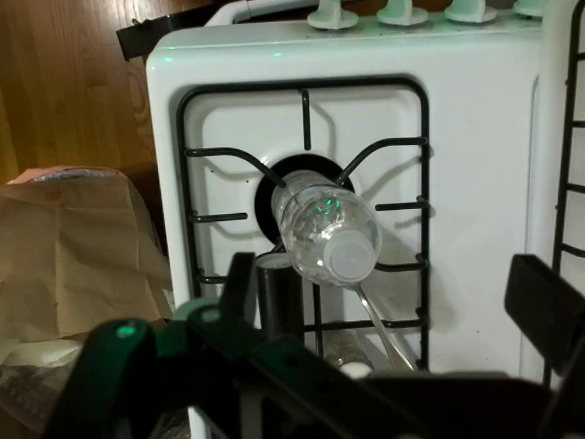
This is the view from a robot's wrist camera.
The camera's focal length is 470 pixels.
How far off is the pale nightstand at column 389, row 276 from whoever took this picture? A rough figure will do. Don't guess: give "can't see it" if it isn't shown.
can't see it
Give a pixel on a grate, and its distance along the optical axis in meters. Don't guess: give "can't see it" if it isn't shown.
column 425, row 231, 0.46 metres
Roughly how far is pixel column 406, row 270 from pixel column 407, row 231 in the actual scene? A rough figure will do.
approximately 0.04 metres
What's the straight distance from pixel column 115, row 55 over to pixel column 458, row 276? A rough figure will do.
approximately 1.16 metres
